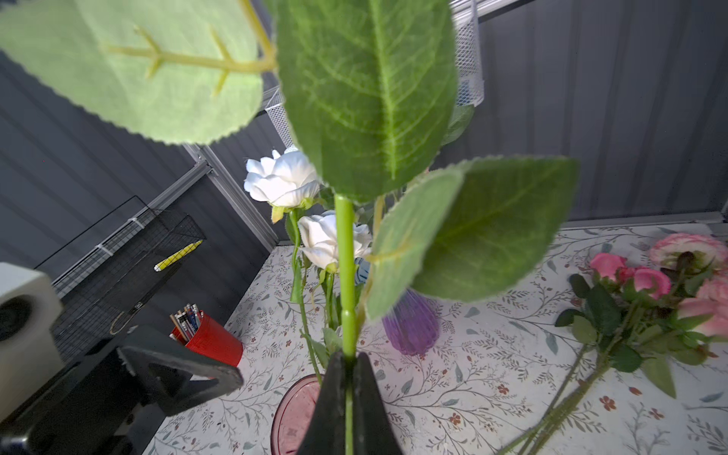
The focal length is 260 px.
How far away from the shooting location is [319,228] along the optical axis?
24.2 cm

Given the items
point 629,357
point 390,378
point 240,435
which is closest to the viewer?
point 629,357

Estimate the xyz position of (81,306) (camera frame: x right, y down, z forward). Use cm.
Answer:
(-60.9, 18.1, 57.5)

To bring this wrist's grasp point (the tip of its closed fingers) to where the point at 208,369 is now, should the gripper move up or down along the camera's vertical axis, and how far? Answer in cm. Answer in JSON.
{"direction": "down", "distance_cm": 3.8}

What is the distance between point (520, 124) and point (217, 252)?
0.917m

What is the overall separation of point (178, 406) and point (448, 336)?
1.526 ft

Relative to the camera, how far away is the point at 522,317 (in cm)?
47.7

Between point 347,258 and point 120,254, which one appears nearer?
point 347,258

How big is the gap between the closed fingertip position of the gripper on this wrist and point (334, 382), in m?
0.020

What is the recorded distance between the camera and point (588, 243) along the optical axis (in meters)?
0.520

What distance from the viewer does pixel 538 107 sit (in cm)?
46.8

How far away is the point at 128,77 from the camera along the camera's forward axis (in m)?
0.061

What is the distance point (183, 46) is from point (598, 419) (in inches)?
22.19

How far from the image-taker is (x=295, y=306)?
0.742m

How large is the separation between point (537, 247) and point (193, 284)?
3.049ft

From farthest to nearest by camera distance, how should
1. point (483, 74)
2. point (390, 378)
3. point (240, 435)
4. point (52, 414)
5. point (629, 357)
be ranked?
point (240, 435), point (390, 378), point (483, 74), point (629, 357), point (52, 414)

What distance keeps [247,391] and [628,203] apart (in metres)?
0.930

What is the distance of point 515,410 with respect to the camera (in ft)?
1.288

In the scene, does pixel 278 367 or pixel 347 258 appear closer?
pixel 347 258

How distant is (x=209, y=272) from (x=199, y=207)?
0.203 m

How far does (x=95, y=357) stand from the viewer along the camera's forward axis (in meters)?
0.161

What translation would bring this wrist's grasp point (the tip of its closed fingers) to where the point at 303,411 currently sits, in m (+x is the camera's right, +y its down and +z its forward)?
(-0.061, 0.183, 0.239)

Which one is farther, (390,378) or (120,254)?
(120,254)

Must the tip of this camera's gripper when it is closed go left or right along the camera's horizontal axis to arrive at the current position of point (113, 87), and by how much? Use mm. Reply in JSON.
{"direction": "left", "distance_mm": 56}

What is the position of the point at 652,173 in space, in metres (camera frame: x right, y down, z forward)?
(0.566, -0.084, 0.477)

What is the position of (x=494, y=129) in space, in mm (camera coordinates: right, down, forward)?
(291, -176, 516)

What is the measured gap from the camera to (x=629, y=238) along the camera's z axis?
496 millimetres
